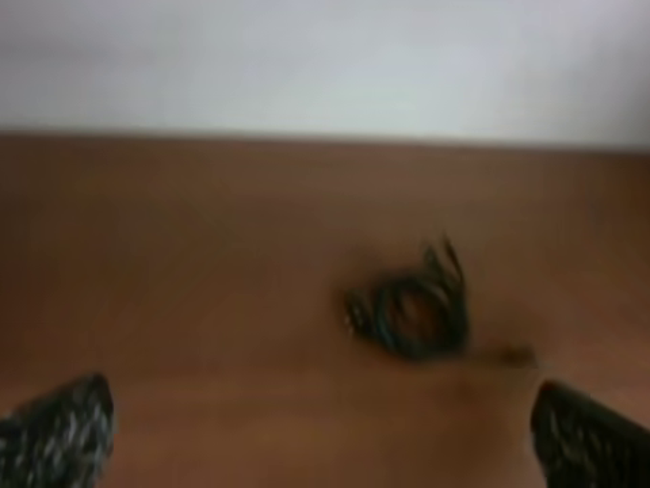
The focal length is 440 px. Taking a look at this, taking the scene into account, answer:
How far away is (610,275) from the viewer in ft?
2.084

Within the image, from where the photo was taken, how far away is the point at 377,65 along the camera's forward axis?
2.223 ft

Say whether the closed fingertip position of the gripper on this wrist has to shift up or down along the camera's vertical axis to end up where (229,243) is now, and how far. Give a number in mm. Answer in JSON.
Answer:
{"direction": "up", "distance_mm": 35}

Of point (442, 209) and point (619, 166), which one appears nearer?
point (442, 209)

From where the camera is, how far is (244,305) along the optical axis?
0.517 metres

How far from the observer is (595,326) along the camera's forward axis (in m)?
0.567

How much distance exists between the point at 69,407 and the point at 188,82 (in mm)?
653

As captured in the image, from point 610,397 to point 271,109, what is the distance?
0.611 metres

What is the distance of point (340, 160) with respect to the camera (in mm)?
726

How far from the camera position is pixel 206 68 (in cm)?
64.2

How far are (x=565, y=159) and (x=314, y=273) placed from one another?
57.6 centimetres

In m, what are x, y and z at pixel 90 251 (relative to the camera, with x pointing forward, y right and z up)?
(0.537, -0.286, -0.009)

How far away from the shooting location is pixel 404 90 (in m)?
0.718

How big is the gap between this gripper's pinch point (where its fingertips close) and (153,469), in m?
0.372

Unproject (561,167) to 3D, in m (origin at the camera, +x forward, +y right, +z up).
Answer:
(0.808, 0.440, 0.143)

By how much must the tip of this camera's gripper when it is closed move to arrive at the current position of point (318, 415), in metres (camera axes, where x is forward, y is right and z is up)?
(0.348, -0.007, -0.139)

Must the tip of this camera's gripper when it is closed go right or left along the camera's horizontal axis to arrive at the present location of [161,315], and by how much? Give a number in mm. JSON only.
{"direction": "left", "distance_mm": 183}

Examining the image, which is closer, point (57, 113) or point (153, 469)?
point (153, 469)

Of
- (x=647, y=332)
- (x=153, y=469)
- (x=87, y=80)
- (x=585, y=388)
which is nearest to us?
(x=153, y=469)

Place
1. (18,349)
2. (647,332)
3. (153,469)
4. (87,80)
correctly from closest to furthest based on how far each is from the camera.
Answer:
(153,469) → (18,349) → (647,332) → (87,80)

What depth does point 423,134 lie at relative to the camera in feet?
2.606

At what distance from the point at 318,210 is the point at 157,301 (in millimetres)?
254

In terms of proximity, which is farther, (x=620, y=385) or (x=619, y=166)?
(x=619, y=166)

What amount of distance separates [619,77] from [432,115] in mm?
338

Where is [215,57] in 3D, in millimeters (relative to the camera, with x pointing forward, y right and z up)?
(632, -157, 268)

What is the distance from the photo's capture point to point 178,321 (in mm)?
490

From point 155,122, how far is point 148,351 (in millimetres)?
392
